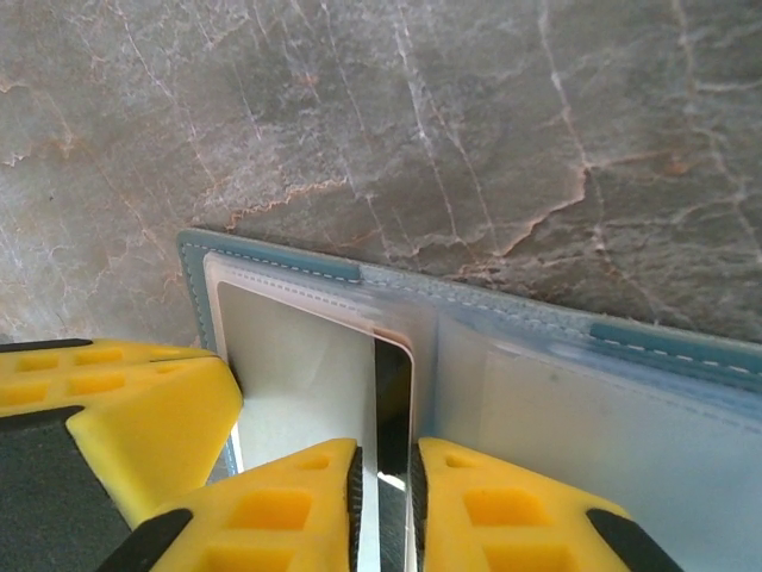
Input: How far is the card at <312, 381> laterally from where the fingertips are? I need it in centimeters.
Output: Something like 1.7 cm left.
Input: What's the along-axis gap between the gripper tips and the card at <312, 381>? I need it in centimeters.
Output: 1.5 cm along the approach axis.
